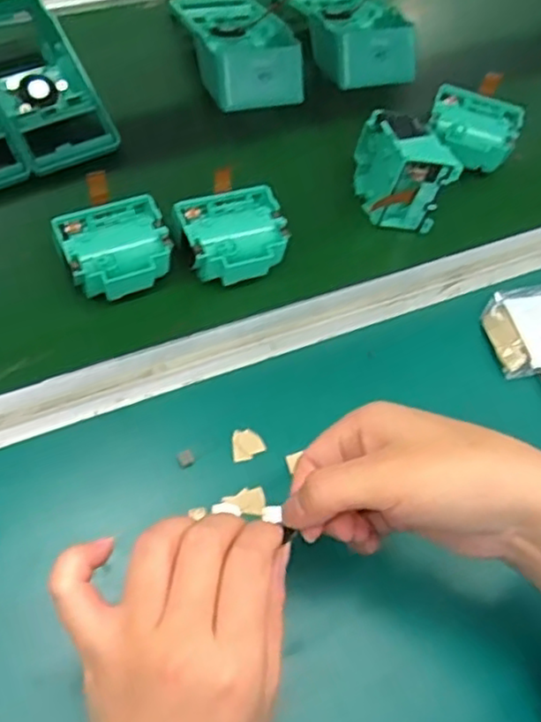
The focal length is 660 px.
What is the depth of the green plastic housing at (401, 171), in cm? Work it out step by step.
Endpoints: (426, 125), (371, 223)
True size ≈ 8.8 cm
Size in pixels = √((426 - 371)² + (223 - 125)²) = 112 px
Distance = focal length · true size / size in pixels = 660 · 8.8 / 112 = 51.9 cm
